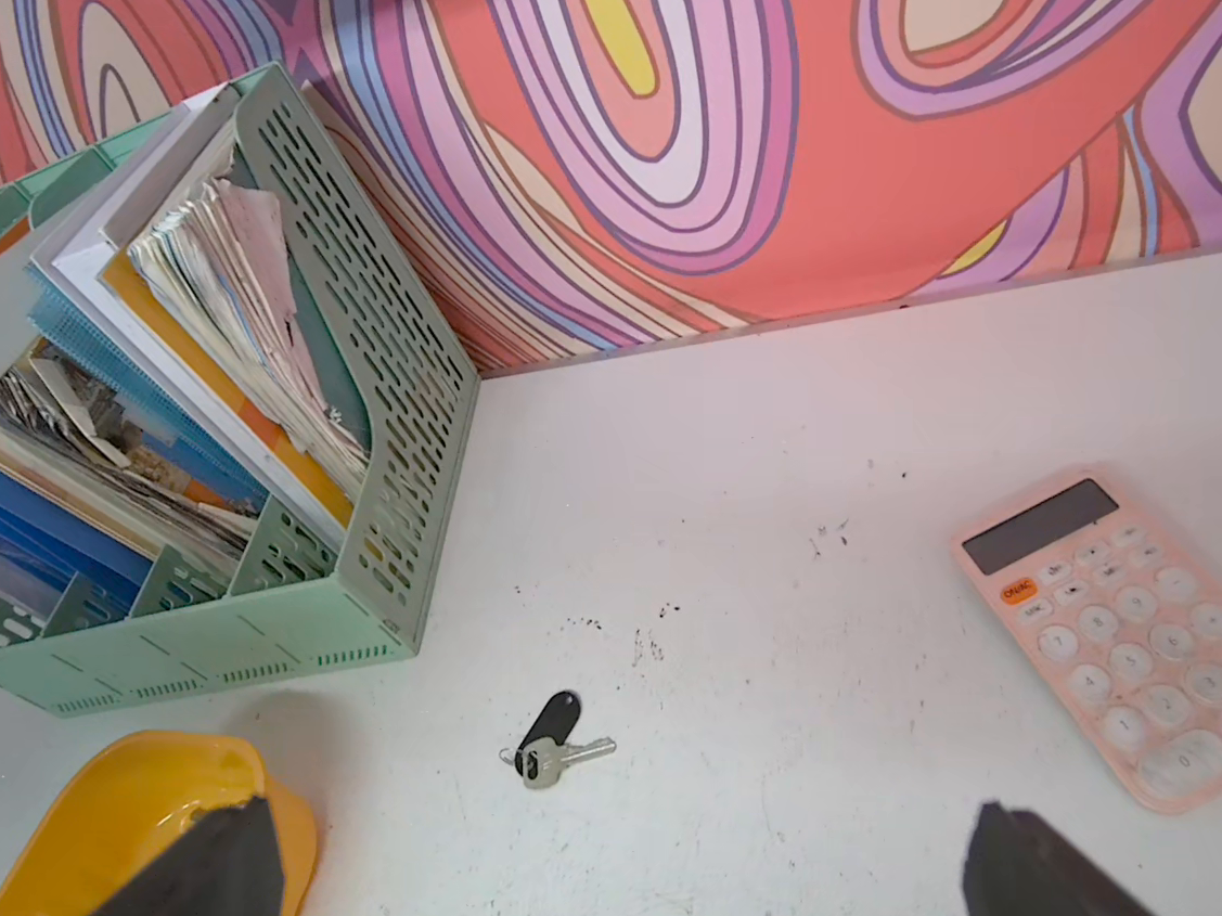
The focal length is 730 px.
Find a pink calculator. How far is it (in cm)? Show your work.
Pixel: (1193, 699)
Edge pixels: (1059, 698), (1218, 577)
Size in the image = sqrt((1218 - 1059)**2 + (698 - 577)**2) = 200 px
Actual size ~ 9.4 cm
Distance = focal length * actual size / size in the image = 730 * 9.4 / 200 = 34.3 cm
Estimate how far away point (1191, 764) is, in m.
0.299
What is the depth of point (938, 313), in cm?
52.0
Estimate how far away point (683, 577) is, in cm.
45.5
